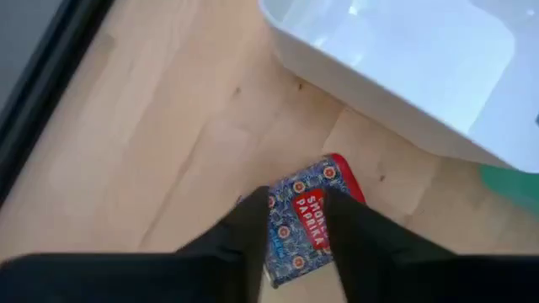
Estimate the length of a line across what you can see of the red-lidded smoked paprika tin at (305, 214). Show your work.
True size ≈ 6.2 cm
Opposite edges: (286, 177), (329, 262)
Apparent size = sqrt((329 - 286)^2 + (262 - 177)^2) = 95 px
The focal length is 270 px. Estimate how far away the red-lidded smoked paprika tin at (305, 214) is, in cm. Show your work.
Depth = focal length * true size / apparent size = 270 * 6.2 / 95 = 17.6 cm
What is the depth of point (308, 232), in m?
0.177
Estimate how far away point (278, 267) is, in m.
0.179
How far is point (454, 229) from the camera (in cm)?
22.8
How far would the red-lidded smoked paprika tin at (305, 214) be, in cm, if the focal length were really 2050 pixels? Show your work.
Depth = focal length * true size / apparent size = 2050 * 6.2 / 95 = 133.8 cm
